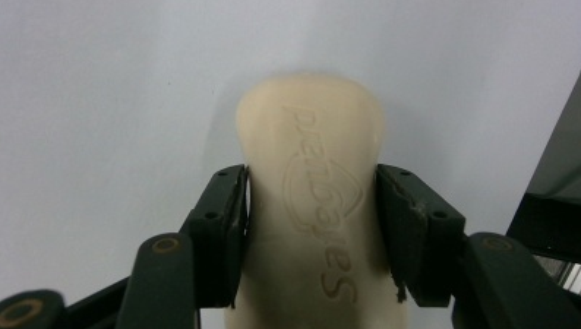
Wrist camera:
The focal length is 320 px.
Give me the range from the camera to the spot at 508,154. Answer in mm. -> roughly 139 mm
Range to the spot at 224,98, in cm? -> roughly 12.6 cm
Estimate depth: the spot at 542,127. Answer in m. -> roughly 0.138 m
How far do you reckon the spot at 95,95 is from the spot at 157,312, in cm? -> roughly 10.4 cm
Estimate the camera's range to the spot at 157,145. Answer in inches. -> roughly 5.1 in
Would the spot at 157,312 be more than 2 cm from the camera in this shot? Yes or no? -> yes
